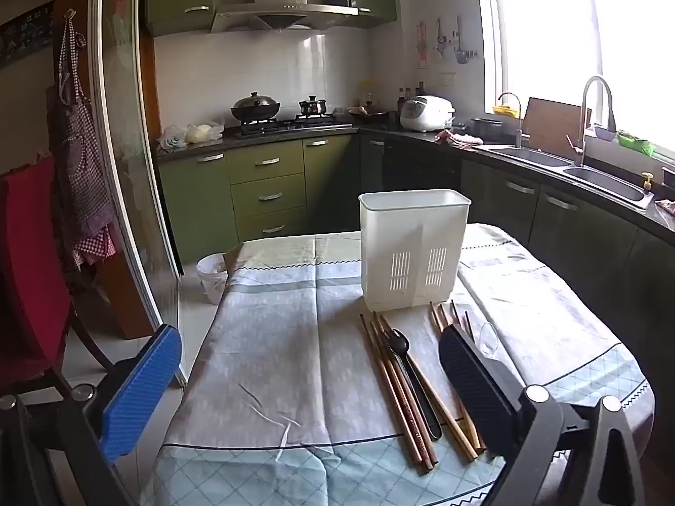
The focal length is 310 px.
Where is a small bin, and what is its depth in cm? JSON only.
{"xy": [411, 230], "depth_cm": 37.2}
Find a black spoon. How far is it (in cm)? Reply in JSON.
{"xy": [397, 342], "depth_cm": 35.3}
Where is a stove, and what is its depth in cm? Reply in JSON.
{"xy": [324, 121], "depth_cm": 205.7}
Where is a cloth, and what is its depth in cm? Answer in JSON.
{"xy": [282, 463], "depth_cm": 23.5}
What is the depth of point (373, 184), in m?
1.941
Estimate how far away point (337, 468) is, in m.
0.228
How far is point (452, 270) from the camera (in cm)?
40.7
